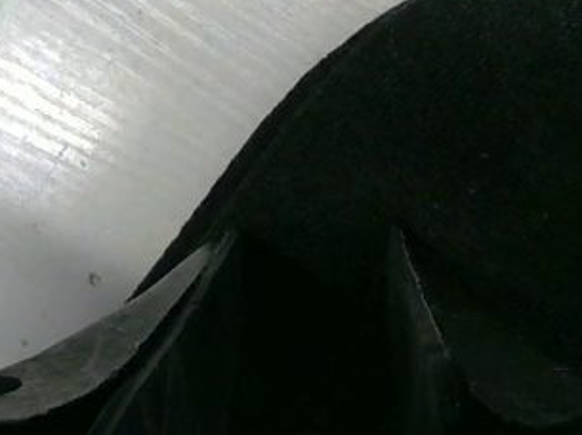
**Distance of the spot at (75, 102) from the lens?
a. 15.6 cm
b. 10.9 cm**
a. 15.6 cm

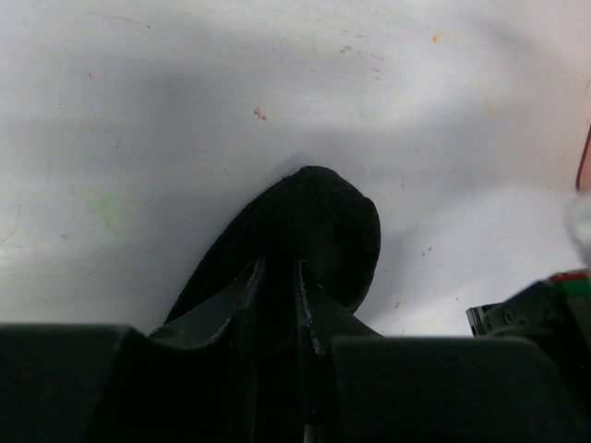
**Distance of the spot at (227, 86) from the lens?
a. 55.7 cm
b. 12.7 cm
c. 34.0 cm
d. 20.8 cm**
b. 12.7 cm

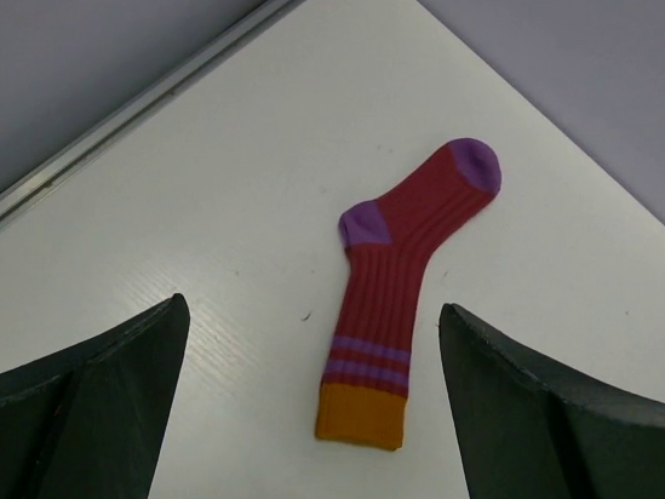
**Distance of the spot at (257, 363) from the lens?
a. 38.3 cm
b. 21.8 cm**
a. 38.3 cm

